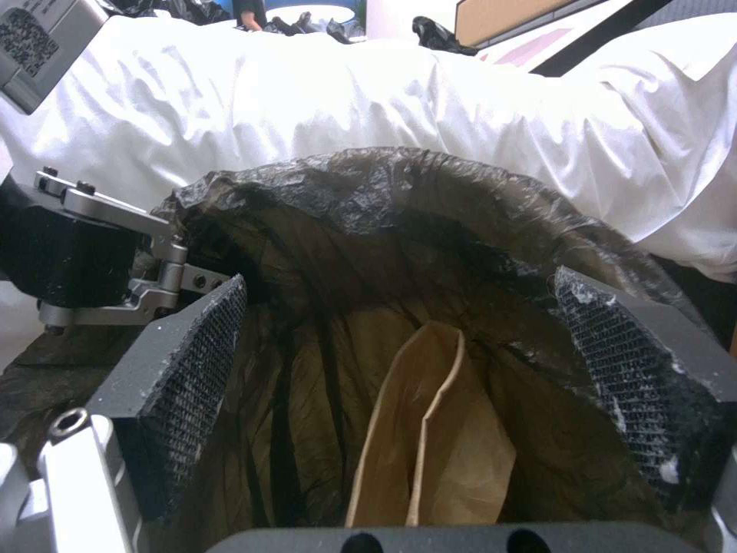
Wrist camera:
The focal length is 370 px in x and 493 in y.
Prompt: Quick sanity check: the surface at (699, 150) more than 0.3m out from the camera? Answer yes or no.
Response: Yes

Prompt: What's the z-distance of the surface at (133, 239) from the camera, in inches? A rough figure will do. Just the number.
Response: 7

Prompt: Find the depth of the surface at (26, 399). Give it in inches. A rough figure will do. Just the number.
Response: 6

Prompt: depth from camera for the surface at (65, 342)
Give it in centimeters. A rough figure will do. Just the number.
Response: 17

